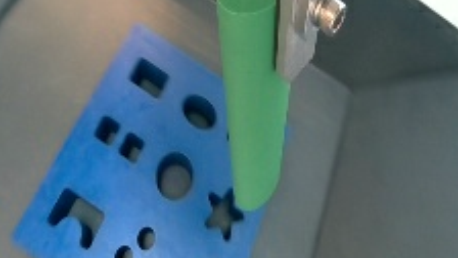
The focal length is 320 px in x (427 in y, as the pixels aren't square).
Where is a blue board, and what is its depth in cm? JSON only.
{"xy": [135, 209], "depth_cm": 35.2}
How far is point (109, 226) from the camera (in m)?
0.341
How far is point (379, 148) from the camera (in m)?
0.438
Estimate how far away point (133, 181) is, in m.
0.360
